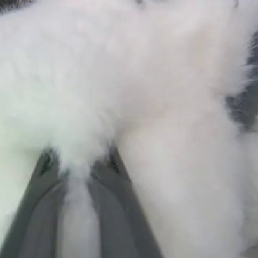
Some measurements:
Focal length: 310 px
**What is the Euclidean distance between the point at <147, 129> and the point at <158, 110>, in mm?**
~8 millimeters.

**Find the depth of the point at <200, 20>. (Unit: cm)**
~11.9 centimeters.

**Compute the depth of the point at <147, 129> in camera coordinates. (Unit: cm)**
~10.4 centimeters.

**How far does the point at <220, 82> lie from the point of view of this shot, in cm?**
~12.4 centimeters.

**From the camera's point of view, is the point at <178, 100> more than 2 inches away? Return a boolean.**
True

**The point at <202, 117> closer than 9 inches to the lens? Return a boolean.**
True

